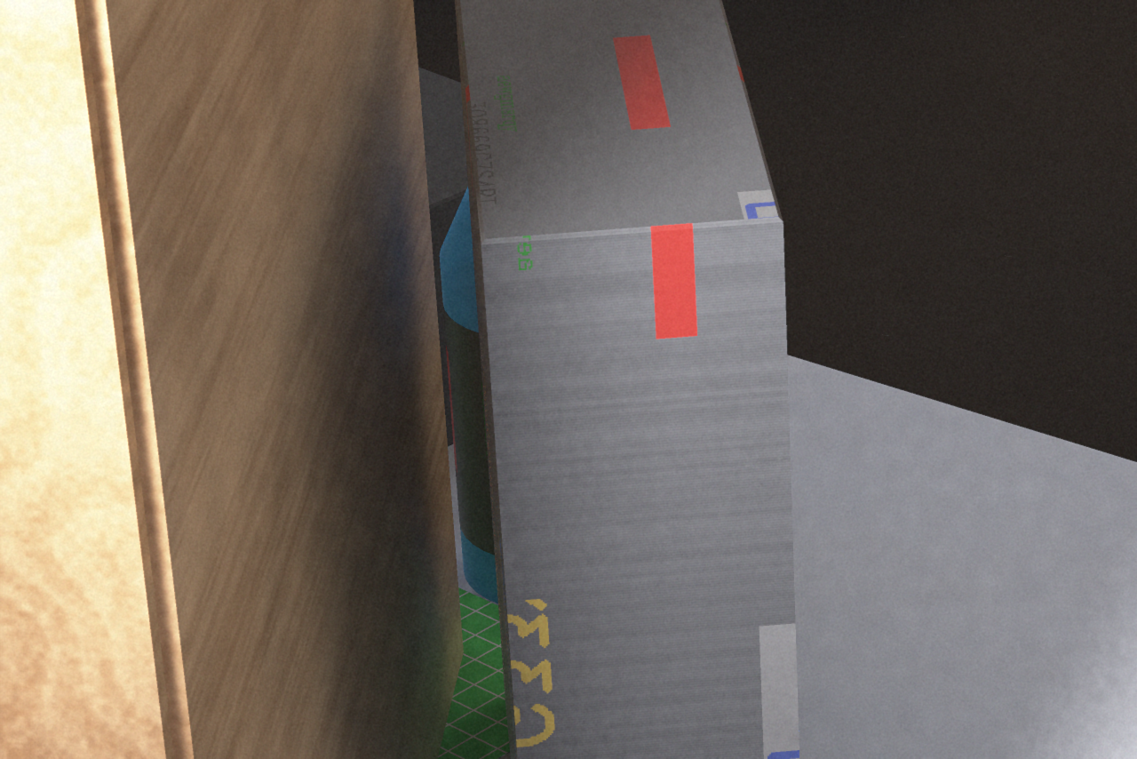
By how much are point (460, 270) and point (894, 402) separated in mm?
183

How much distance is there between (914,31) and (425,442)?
297.3cm

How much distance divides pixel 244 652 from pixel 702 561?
0.105 meters

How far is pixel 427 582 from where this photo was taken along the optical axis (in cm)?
92.5

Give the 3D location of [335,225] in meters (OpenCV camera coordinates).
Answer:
(-0.050, -0.033, 0.799)

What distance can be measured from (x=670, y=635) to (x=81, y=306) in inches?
7.63

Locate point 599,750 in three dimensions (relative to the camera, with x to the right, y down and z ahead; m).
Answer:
(0.006, 0.077, 0.778)

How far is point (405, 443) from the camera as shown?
0.891 meters

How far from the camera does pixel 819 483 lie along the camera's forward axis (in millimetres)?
1058

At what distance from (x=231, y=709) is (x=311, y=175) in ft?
0.428

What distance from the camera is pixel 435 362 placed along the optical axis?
939mm

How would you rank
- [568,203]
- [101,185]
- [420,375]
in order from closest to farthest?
1. [101,185]
2. [568,203]
3. [420,375]

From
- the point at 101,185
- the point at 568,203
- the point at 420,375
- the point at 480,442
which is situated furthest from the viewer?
the point at 480,442

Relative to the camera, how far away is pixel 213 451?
67.6 centimetres

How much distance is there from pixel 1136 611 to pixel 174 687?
39.9 centimetres

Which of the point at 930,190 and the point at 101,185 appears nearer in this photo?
the point at 101,185

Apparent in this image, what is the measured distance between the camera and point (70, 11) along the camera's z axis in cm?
59.0

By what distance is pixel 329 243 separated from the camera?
792 mm

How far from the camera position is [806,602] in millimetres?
1000

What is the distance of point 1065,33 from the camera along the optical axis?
12.529ft

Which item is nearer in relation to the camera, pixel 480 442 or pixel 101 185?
pixel 101 185

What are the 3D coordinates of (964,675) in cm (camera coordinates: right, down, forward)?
(10.1, 7.6, 96.3)

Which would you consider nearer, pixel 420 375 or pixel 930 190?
pixel 420 375
